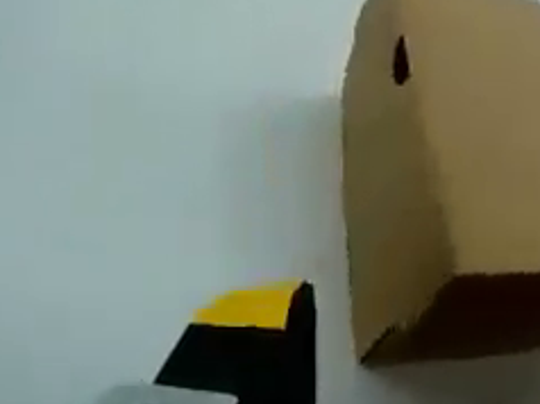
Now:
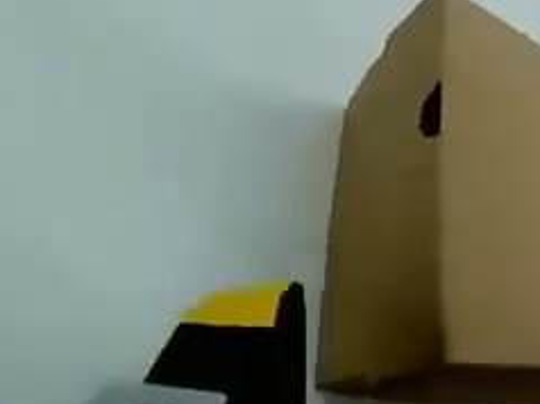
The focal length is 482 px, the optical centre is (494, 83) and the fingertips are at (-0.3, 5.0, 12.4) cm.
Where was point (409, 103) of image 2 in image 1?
[383, 67]
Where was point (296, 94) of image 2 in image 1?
[283, 93]
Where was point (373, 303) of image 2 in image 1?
[389, 256]
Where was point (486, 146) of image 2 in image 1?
[468, 95]
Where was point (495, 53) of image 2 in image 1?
[460, 10]
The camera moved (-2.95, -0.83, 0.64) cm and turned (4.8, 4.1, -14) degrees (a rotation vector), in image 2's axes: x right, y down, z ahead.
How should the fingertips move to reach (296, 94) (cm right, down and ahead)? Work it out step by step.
Same point in image 1: (283, 93)
Lens distortion: noticeable, but triangulation still works here
With the camera's turn undone = (283, 93) rotated by (-4.8, -4.1, 14) degrees = (240, 77)
Disparity in x = 240 - 296 = -56 px
Pixels from centre = 240 - 494 = -254 px
Depth = (focal length × move right - pixels from centre × move ahead) / disparity = (482 × (-2.95) - (-254) × 0.64) / (-56) = (-1421.9 - (-162.56)) / (-56) = -1259.34 / (-56) = 22.5 cm
Right of the camera ≈ -9.8 cm
Down from the camera ≈ 0.5 cm
From the fingertips = (right, down, depth) - fingertips = (-9.8, 0.5, 22.5) - (-0.3, 5.0, 12.4) = (-9.5, -4.5, 10.1) cm
Between the fingers? no
